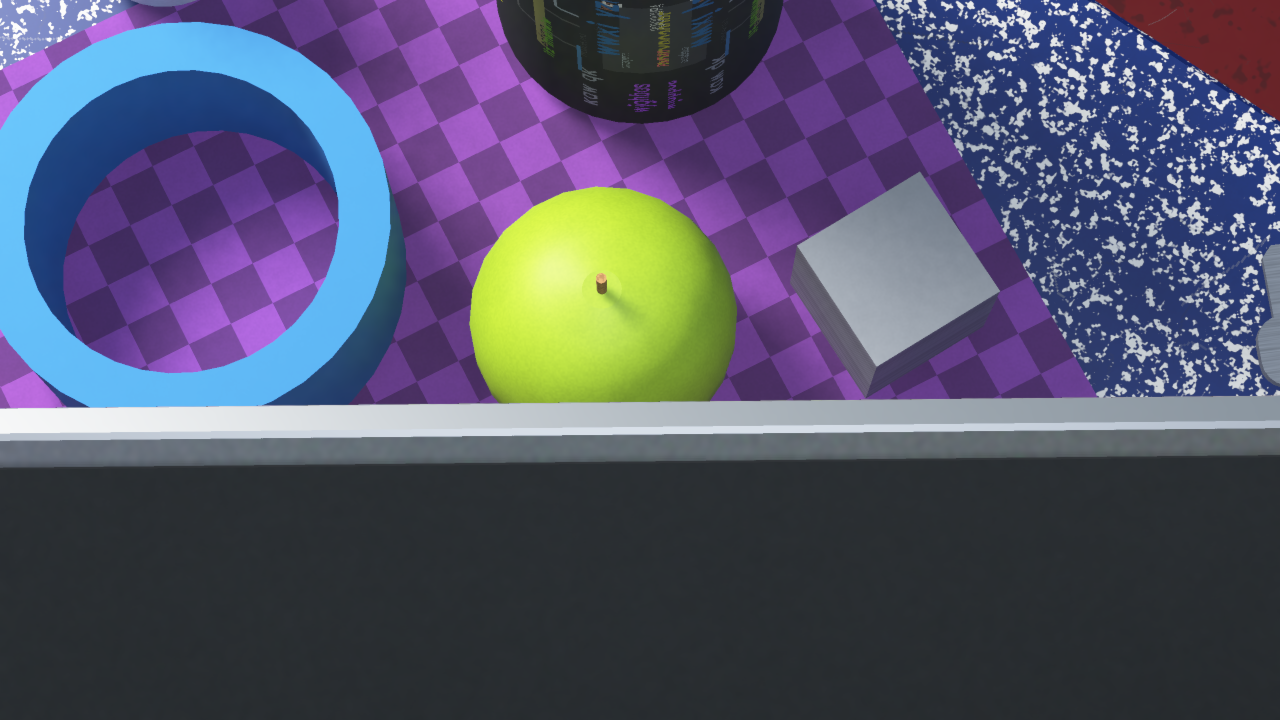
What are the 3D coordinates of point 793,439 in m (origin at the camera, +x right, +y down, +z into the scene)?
(0.029, 0.015, 0.538)

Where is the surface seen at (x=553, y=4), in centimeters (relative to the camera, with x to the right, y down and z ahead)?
(-2.0, -8.3, 67.0)

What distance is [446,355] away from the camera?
73.1 cm

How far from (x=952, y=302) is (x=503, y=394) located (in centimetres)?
11.2

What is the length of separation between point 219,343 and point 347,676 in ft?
0.528

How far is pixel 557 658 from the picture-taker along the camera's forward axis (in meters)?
0.590

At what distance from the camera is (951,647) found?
58.8 cm

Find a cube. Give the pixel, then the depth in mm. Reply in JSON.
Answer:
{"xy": [893, 284], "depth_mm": 698}

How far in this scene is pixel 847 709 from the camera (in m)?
0.605

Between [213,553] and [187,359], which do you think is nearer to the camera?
[213,553]

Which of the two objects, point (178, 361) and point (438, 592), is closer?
point (438, 592)

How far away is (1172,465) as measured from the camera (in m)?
0.544

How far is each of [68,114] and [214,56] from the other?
0.125 ft

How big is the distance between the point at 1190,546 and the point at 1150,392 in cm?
17.1

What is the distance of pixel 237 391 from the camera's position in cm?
68.0

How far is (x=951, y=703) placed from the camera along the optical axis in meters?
0.604

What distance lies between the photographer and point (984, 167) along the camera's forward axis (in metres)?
0.744

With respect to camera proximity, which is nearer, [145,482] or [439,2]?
[145,482]
